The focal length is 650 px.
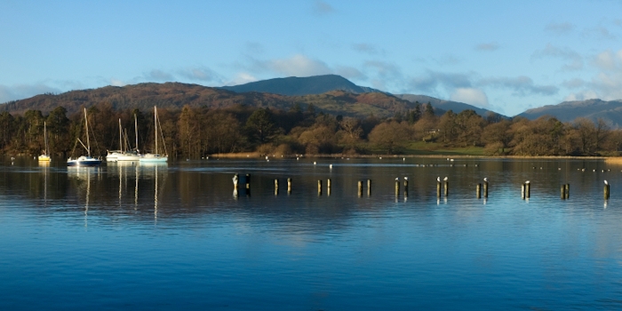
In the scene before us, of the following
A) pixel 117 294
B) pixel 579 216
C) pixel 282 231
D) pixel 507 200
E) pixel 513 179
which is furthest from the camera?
pixel 513 179

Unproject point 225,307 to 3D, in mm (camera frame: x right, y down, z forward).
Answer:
(-2223, 3928, 16891)

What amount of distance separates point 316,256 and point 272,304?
622 centimetres

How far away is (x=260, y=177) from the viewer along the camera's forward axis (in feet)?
237

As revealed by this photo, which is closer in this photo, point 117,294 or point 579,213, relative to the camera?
point 117,294

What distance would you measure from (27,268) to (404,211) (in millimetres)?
22619

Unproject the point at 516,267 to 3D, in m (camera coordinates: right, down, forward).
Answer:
(6.89, 3.74, 21.83)

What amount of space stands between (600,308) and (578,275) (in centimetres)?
403

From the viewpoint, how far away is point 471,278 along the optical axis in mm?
20125

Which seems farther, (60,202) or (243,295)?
(60,202)

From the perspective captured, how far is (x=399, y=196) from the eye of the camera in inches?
1889

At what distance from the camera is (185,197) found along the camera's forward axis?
46.1m

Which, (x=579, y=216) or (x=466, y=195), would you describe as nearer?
(x=579, y=216)

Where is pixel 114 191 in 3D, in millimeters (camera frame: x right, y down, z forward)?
(-15708, 2872, 52000)

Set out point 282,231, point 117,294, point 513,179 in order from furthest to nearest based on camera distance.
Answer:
1. point 513,179
2. point 282,231
3. point 117,294

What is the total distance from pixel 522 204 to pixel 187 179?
3601cm

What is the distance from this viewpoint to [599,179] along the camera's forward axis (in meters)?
72.9

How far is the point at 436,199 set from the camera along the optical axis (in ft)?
151

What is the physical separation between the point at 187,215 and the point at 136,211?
13.2 feet

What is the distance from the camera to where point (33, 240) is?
26578 mm

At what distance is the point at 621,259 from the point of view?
2338 centimetres

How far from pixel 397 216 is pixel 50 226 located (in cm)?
1767

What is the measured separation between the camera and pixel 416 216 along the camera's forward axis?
35.7 meters
